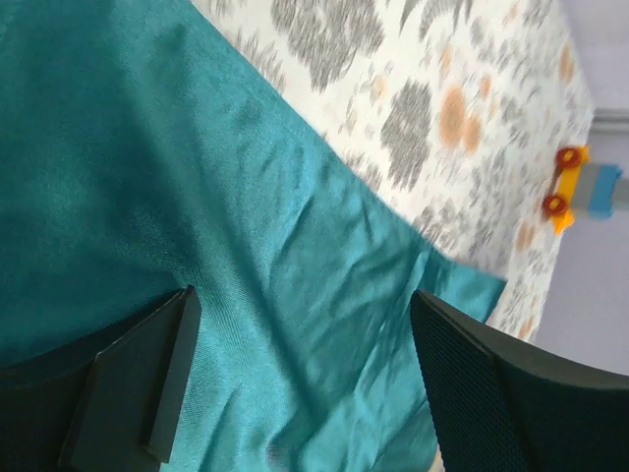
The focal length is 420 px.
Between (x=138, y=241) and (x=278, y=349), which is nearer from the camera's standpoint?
(x=138, y=241)

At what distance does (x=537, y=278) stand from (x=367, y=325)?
0.46m

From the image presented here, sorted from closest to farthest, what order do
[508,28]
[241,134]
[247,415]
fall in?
[241,134]
[247,415]
[508,28]

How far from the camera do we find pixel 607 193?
0.51 meters

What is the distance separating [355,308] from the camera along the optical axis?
233mm

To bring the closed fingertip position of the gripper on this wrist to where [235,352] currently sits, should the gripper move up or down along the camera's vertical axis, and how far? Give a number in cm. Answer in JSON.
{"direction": "down", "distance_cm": 2.7}

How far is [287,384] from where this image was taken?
20.1 centimetres

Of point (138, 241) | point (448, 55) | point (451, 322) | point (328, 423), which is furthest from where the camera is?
point (448, 55)

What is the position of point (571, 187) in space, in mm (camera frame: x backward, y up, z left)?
(-536, 61, -324)

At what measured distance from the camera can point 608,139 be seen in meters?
0.71

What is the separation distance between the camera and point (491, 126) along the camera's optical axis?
349mm

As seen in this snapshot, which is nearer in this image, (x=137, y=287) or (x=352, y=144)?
(x=137, y=287)

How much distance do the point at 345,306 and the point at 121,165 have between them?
0.14m

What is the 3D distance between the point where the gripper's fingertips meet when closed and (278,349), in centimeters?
5.4

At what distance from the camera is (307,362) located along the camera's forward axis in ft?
0.69

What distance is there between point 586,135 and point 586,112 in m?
0.04

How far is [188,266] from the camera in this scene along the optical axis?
146 mm

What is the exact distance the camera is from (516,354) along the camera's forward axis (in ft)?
0.28

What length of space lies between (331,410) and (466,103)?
0.739 ft

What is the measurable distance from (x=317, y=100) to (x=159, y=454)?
145 millimetres

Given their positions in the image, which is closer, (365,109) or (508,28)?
(365,109)

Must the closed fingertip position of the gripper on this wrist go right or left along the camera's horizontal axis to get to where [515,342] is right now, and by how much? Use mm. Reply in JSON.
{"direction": "right", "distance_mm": 49}

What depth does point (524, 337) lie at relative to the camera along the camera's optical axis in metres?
0.62

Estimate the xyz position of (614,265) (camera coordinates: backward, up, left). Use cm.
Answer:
(-68.7, -4.7, -48.7)

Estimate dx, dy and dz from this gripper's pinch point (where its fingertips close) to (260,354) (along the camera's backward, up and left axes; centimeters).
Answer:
(-3.4, -3.1, 1.8)

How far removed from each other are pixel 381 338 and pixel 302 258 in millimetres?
96

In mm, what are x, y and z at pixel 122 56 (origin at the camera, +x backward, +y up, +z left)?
(-116, 50, 53)
